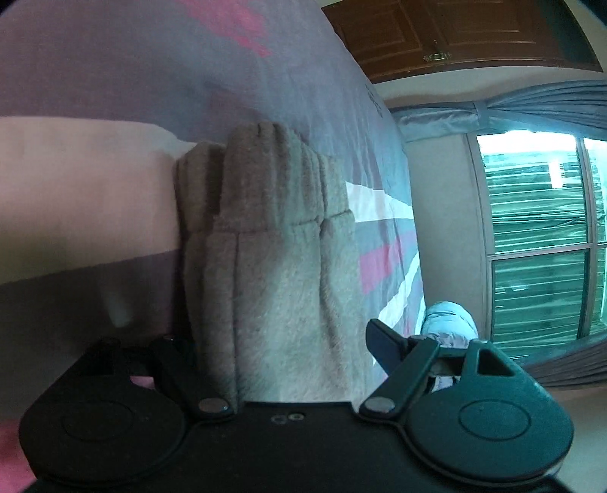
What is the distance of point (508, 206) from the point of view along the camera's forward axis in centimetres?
135.2

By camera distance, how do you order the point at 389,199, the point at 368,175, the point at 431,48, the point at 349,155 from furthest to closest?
the point at 431,48 → the point at 389,199 → the point at 368,175 → the point at 349,155

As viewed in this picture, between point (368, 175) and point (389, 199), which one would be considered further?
point (389, 199)

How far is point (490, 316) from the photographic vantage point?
1.40 metres

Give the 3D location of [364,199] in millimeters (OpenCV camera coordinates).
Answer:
(84, -72, 339)

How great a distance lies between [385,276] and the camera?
40.8cm

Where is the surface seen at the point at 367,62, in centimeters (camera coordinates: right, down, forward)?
(42.4, -116.8, 136.5)

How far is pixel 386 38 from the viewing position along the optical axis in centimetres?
127.6

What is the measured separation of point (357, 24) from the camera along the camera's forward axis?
4.327 ft

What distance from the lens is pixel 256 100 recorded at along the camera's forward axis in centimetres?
16.9

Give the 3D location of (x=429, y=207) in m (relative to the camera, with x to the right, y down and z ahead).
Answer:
(0.730, -0.275, 1.421)

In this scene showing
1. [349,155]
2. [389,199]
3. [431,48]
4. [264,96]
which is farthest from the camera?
[431,48]

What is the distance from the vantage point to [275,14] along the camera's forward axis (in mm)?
191

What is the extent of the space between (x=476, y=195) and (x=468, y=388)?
5.330 feet

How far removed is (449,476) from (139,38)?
18.8cm

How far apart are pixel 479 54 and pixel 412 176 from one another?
91.8 centimetres

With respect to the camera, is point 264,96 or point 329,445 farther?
point 264,96

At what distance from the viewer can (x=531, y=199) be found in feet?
4.16

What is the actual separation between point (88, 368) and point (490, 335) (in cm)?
193.9

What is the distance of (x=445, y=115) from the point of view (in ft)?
3.92

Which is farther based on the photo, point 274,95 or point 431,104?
point 431,104

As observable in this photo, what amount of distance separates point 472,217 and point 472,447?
1637 mm

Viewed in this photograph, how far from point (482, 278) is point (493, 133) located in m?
0.85
